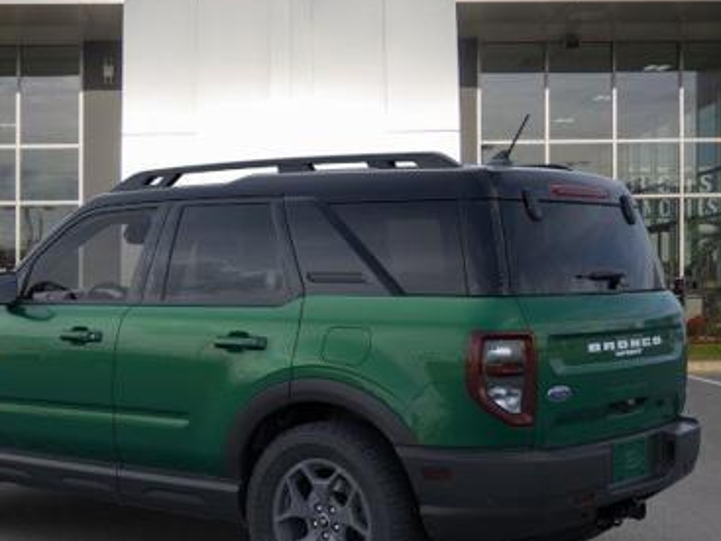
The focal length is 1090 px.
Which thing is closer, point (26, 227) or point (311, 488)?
point (311, 488)

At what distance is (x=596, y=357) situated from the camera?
4.38 meters

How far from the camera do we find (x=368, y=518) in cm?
430

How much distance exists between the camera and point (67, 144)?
20146 millimetres

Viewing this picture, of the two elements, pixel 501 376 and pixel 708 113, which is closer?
pixel 501 376

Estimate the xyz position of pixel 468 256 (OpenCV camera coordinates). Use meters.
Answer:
(0.42, -0.05, 4.26)

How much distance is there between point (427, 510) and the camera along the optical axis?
4.18 m

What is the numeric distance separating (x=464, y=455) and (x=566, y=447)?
16.3 inches

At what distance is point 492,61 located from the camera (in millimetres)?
21376

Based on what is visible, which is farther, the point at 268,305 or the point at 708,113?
the point at 708,113

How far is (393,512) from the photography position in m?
4.23

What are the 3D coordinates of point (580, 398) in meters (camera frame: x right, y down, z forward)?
(0.84, 0.49, 4.28)

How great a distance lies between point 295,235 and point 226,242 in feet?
1.30

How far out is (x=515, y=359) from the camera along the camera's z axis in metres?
4.09

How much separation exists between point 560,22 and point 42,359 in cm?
1632

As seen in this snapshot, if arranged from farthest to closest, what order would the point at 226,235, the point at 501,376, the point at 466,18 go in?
the point at 466,18 → the point at 226,235 → the point at 501,376

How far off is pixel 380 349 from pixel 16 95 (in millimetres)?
17549

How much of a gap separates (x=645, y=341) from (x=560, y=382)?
2.32 ft

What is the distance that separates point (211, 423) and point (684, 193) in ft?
60.1

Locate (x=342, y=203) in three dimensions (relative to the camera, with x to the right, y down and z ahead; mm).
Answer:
(-76, -283, 4633)

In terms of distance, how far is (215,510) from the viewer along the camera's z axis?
4760 millimetres

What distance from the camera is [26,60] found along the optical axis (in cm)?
2027

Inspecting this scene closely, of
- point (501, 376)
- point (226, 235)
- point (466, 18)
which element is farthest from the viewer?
point (466, 18)
